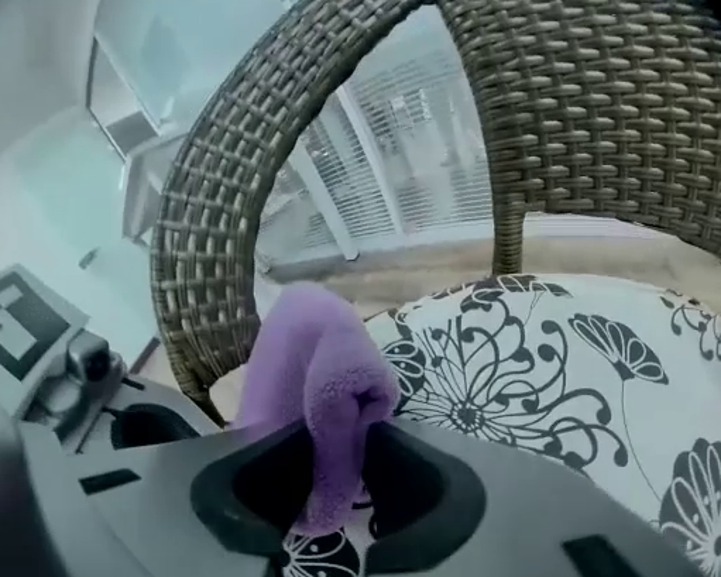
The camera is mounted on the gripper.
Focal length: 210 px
[INFO] range to the surface at (464, 265): 766mm.
[INFO] depth to the surface at (402, 336): 137mm.
[INFO] the surface at (168, 270) or the surface at (309, 237) in front: The surface at (168, 270).
[INFO] measured depth of the surface at (428, 336): 132mm.
[INFO] the surface at (497, 177) camera distance: 132mm.
